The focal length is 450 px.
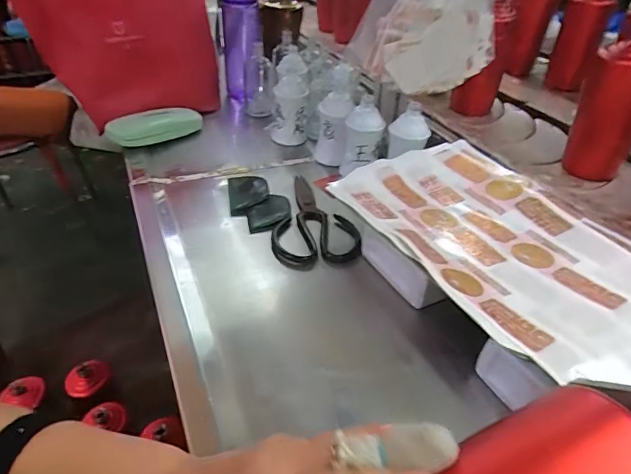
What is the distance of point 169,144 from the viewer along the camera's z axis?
71.9cm

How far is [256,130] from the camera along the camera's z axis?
0.801 meters

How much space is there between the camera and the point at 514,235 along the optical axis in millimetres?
482

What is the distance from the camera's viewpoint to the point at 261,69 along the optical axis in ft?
2.642

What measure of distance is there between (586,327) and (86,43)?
2.540 feet

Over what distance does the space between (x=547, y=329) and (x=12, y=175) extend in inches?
82.96

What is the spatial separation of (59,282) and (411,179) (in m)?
1.480

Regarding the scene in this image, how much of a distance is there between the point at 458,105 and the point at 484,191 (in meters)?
0.331

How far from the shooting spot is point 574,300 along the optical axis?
1.304ft

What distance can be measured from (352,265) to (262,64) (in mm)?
458

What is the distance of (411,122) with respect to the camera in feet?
2.004

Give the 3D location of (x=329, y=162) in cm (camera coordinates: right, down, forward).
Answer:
(2.3, -11.6, 69.9)

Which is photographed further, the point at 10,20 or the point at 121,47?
the point at 10,20

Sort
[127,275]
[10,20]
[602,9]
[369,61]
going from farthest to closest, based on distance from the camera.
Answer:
1. [10,20]
2. [127,275]
3. [602,9]
4. [369,61]

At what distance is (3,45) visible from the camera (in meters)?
2.125

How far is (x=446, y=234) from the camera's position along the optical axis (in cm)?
47.9

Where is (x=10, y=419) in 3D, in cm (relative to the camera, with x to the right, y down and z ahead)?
(-19.1, 11.4, 27.9)

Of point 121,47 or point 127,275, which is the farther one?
point 127,275

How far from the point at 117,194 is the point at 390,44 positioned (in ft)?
4.668

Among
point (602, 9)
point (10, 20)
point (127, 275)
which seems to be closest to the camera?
point (602, 9)

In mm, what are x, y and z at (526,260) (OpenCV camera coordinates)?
(212, 24, 448)

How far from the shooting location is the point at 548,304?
393 millimetres

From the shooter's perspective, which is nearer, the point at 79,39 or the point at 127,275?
the point at 79,39
